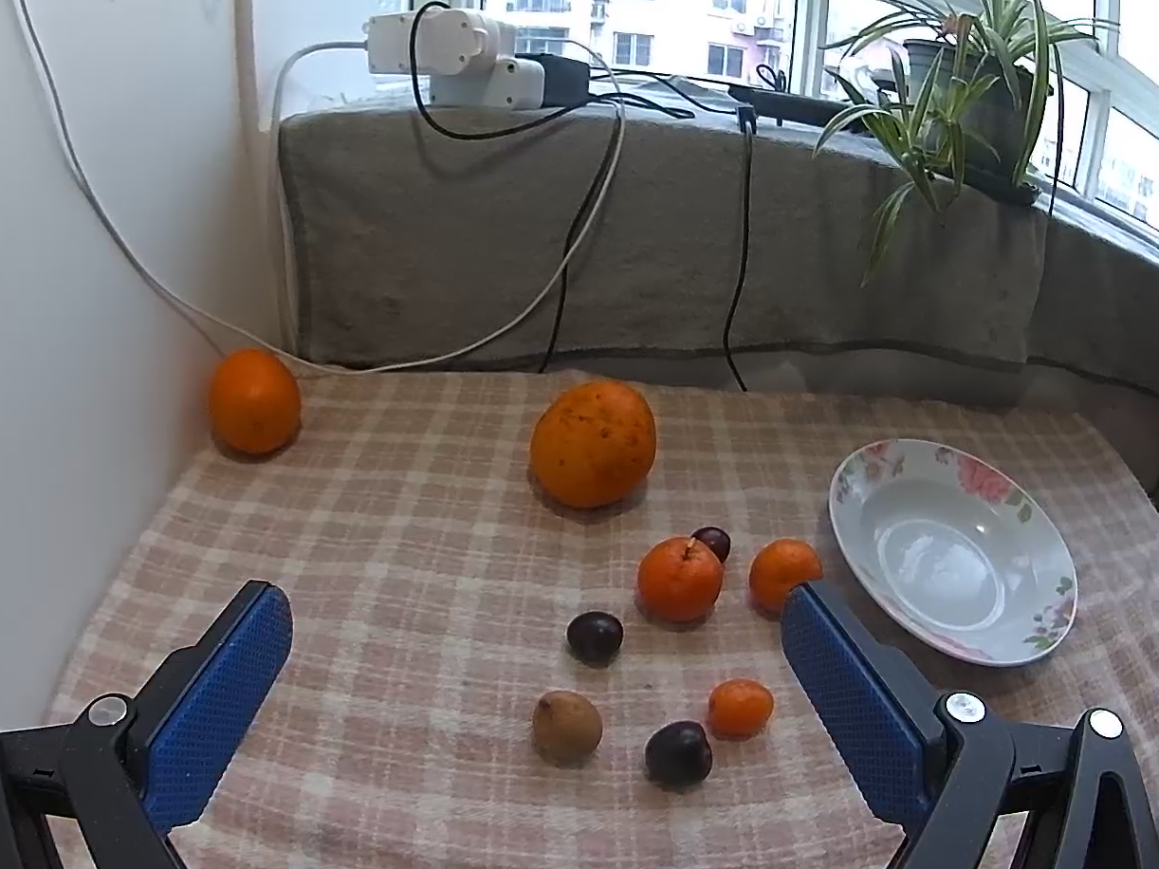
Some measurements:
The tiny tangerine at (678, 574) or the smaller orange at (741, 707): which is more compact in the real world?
The smaller orange.
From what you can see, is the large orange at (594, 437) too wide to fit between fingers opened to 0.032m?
Yep.
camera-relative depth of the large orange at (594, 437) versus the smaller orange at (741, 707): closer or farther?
Farther.
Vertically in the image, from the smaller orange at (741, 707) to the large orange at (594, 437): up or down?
Up.
